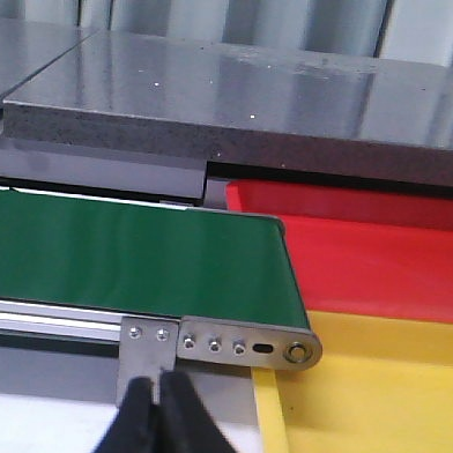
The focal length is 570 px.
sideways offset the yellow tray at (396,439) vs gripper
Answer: right by 143mm
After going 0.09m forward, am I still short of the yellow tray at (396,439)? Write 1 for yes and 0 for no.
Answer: 1
